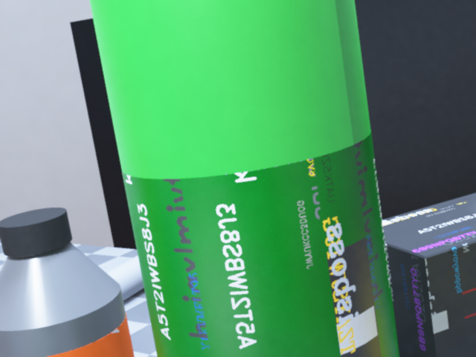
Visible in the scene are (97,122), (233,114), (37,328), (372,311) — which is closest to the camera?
(233,114)

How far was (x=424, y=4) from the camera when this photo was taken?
0.804m

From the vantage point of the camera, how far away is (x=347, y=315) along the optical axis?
26.1 centimetres

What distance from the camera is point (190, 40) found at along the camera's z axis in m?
0.237

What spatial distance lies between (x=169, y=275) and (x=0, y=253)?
60.8cm

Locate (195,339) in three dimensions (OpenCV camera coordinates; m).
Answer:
(-0.014, 0.052, 0.263)

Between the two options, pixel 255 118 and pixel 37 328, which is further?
pixel 37 328

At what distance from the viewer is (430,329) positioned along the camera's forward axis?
0.381 meters

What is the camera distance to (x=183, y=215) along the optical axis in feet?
0.827

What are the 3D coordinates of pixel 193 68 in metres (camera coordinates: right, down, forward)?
(-0.013, -0.032, 0.239)

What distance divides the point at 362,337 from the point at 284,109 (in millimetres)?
81

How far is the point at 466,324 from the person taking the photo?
386 mm

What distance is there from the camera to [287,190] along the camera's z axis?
24.6 centimetres

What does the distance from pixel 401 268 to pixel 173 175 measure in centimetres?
17.8

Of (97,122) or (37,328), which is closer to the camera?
(37,328)

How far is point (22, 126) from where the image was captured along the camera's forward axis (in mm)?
3032

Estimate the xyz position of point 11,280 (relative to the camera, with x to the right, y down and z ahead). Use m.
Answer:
(-0.096, 0.043, 0.342)

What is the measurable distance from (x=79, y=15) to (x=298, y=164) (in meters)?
2.972

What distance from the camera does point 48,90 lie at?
10.048 ft

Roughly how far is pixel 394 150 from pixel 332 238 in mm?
630

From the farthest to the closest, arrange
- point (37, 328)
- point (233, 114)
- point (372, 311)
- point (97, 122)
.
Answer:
point (97, 122) → point (37, 328) → point (372, 311) → point (233, 114)

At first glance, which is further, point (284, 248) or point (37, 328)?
point (37, 328)
